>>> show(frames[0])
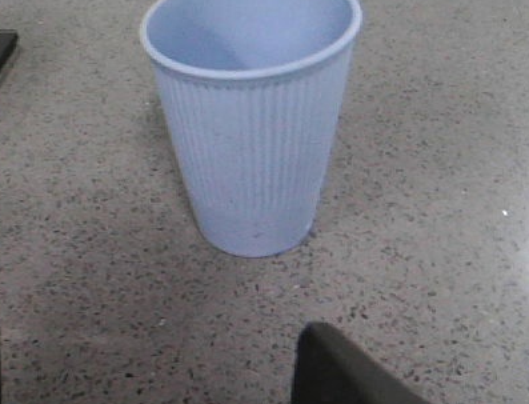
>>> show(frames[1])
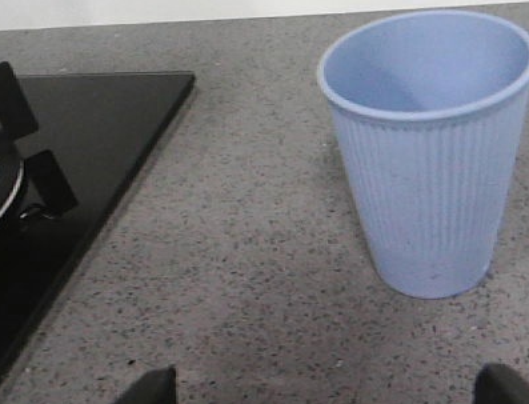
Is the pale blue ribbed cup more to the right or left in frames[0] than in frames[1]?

left

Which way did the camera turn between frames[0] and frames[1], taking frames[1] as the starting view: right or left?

right

